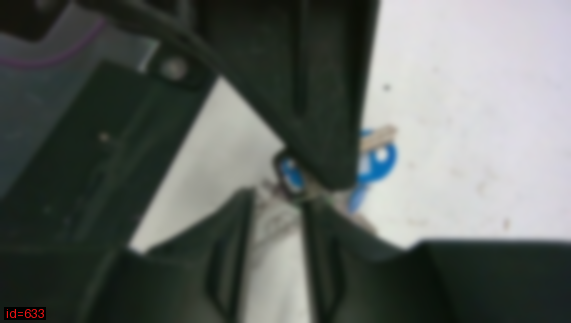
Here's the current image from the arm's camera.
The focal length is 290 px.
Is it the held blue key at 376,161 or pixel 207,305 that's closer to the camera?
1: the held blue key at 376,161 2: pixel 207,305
2

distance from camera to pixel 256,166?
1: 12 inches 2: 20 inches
1

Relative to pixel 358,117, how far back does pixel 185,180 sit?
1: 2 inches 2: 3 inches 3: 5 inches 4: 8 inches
4

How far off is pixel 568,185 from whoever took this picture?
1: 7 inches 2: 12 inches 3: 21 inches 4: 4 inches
2

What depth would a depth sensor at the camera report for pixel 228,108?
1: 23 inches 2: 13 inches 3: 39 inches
2

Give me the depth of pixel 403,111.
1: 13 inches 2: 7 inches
1

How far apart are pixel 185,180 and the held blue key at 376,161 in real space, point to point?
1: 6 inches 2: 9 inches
2

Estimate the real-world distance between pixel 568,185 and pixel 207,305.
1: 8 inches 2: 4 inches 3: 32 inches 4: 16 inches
4

